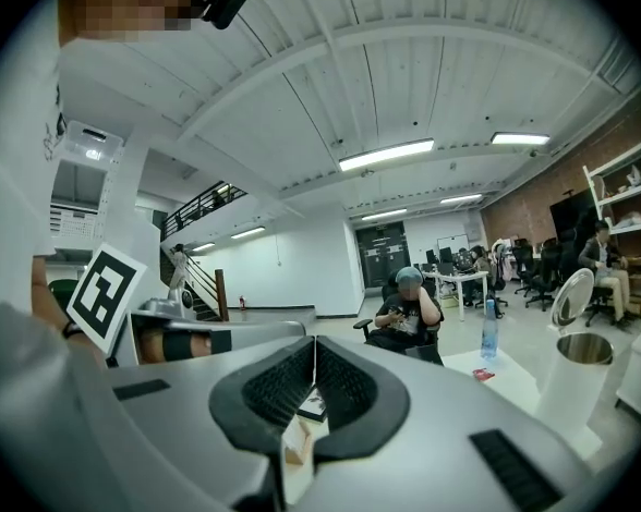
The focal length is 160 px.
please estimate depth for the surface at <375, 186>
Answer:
Approximately 344 cm.
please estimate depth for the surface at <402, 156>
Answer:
Approximately 233 cm.
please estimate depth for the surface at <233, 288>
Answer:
Approximately 508 cm.
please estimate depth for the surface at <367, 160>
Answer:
Approximately 183 cm.
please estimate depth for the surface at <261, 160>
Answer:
Approximately 214 cm.
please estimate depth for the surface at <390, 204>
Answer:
Approximately 429 cm.
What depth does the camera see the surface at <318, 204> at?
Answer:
Approximately 405 cm.
